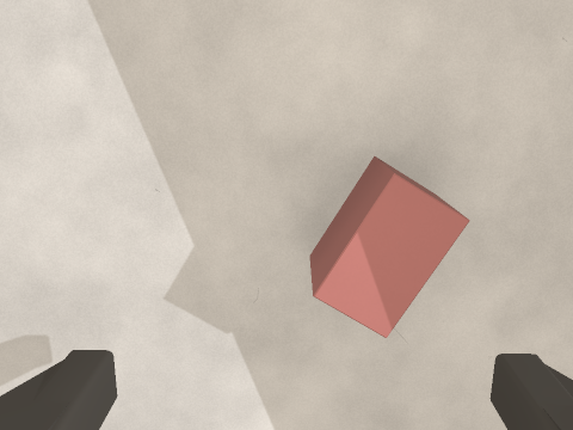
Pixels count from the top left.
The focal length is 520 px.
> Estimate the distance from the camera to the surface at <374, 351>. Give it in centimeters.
23.5 cm.
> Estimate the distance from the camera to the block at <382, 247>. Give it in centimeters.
17.6 cm.
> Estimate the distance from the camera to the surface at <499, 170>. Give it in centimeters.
21.5 cm.
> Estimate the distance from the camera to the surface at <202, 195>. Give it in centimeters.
22.0 cm.
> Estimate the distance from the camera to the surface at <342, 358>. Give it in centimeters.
23.6 cm.
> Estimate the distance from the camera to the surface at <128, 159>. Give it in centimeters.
21.7 cm.
